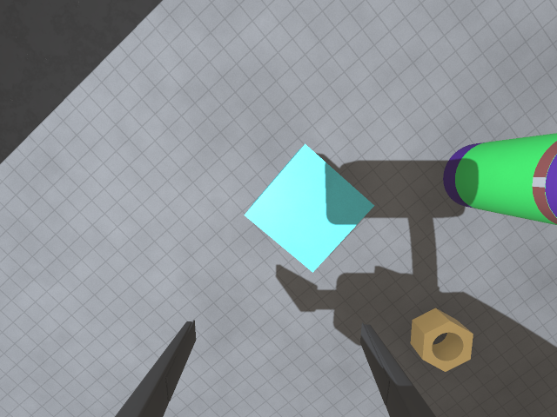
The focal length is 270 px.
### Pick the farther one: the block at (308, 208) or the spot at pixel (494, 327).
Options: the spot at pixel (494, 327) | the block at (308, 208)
the spot at pixel (494, 327)

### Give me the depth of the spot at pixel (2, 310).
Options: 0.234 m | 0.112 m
0.234 m

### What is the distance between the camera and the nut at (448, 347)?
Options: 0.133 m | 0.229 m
0.229 m

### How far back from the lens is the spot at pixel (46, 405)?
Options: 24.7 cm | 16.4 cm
24.7 cm

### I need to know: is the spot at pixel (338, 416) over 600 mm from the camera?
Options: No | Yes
No

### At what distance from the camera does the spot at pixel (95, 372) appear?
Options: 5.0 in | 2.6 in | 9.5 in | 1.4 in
9.5 in

